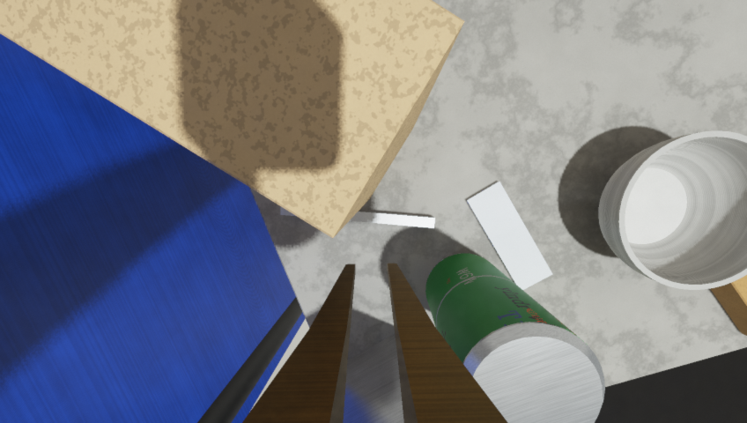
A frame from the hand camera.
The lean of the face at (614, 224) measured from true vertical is 2°.
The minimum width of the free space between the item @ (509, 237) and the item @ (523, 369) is 0.8 cm.
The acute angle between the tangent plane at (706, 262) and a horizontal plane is 73°.
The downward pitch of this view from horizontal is 82°.
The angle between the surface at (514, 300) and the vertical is 0°.
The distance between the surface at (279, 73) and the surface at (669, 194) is 29.8 cm.
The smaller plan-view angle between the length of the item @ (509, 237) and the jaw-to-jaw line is 59°.
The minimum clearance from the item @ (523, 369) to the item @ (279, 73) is 8.1 cm.
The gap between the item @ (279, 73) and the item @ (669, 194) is 14.4 cm.
